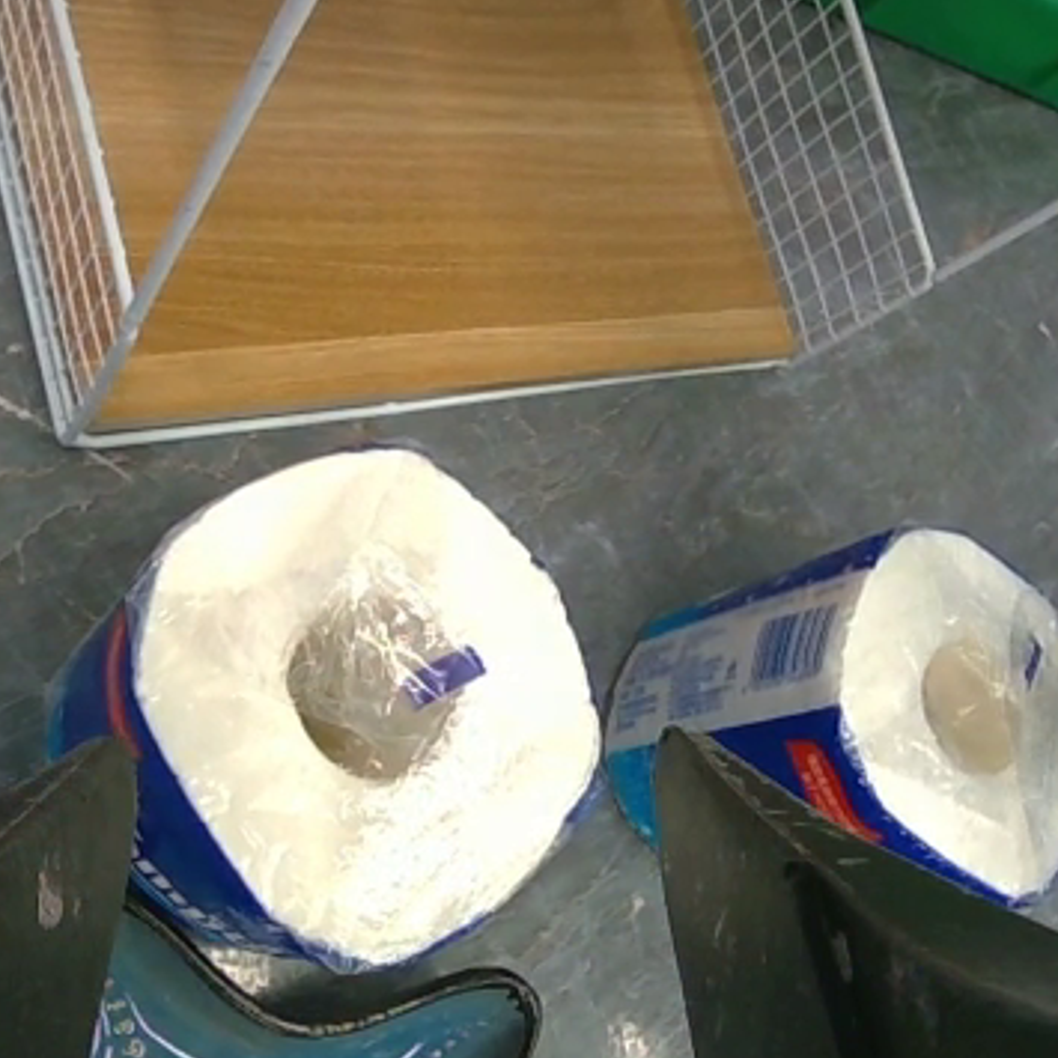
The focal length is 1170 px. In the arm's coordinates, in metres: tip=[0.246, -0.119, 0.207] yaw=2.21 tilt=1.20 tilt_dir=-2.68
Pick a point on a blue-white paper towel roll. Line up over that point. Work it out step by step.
Blue-white paper towel roll: at (338, 669)
Where the gripper would land: (208, 823)
Error right in the image: about 0.026 m
Error up in the image: about 0.033 m
Image right, in the arm's axes = (cos(yaw), sin(yaw)) = (cos(2.21), sin(2.21)) = (-0.597, 0.803)
Image up, in the arm's axes = (-sin(yaw), cos(yaw)) = (-0.803, -0.597)
Move = error right * image right + error up * image up = 0.026 * (-0.597, 0.803) + 0.033 * (-0.803, -0.597) = (-0.042, 0.001) m
Goal = tip + move = (0.246, -0.119) + (-0.042, 0.001) = (0.204, -0.118) m
Length of the move = sqrt((-0.042)^2 + 0.001^2) = 0.042 m
Lined up to begin with (within 0.02 m)? 0.042 >= 0.02, so no
